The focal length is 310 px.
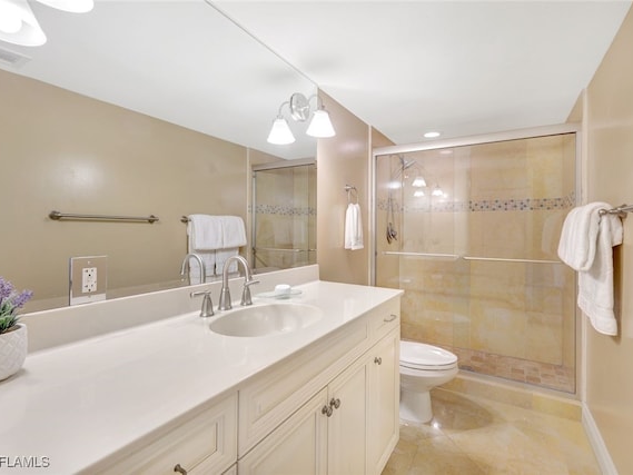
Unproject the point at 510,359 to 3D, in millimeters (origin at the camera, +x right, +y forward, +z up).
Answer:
(1680, 2583, -1060)

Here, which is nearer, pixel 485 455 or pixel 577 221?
pixel 577 221

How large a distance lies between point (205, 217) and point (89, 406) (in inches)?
32.5

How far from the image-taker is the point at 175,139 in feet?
3.91

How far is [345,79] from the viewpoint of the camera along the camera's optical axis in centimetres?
182

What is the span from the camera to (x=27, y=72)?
839 millimetres

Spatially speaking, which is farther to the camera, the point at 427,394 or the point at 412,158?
the point at 412,158

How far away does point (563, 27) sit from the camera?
1309 mm

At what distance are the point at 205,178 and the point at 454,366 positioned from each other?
5.96 ft

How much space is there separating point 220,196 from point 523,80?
1.84m

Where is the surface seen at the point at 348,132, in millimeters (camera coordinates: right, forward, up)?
(250, 2322, 797)

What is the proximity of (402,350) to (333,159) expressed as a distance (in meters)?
1.47

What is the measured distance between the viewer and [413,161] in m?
2.94

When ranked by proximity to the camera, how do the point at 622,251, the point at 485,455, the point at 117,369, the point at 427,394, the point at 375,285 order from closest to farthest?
1. the point at 117,369
2. the point at 622,251
3. the point at 485,455
4. the point at 427,394
5. the point at 375,285

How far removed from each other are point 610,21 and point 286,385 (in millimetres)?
1928

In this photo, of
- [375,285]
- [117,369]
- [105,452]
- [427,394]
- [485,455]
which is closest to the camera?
[105,452]

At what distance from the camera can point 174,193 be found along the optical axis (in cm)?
119

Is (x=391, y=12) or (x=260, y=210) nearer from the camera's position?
(x=391, y=12)

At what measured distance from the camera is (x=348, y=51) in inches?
60.7

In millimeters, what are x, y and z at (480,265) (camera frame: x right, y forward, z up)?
(1509, 2756, -256)

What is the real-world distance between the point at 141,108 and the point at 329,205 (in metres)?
1.27

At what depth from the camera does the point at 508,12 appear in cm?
124

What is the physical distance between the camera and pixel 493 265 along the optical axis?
106 inches
